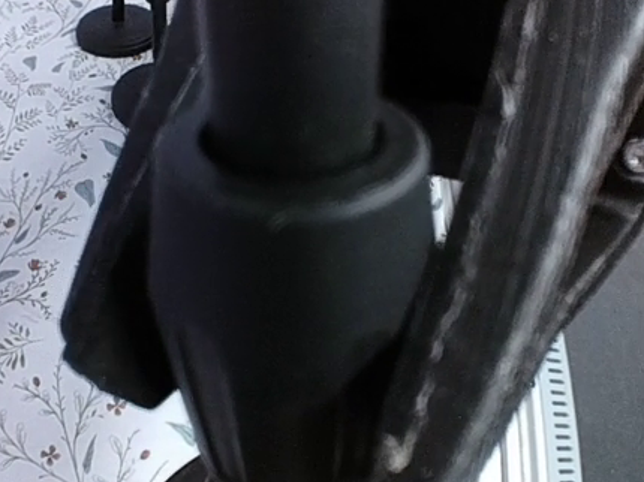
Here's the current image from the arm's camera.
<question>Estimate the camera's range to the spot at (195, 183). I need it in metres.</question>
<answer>About 0.042 metres.</answer>
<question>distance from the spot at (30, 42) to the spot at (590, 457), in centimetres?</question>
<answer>About 77.7 centimetres.</answer>
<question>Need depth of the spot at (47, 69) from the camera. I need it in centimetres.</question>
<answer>About 51.8 centimetres.</answer>
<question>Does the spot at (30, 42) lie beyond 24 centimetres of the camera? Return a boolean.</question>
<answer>True</answer>
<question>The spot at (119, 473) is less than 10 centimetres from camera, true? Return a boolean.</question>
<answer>False</answer>
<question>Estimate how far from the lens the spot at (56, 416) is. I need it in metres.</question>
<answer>About 0.322 metres.</answer>
